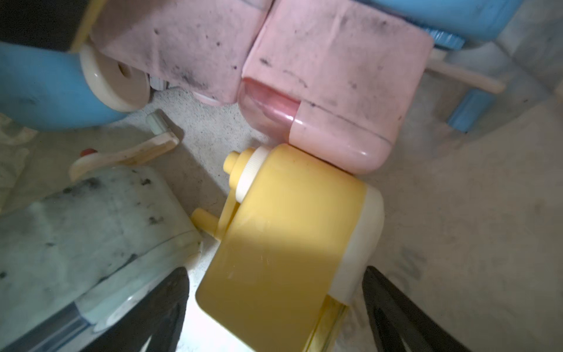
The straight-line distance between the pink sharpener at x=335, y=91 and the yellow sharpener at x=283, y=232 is 59 mm.
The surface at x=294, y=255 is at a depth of 80 mm.
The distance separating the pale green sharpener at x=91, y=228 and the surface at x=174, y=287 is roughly 44 mm.
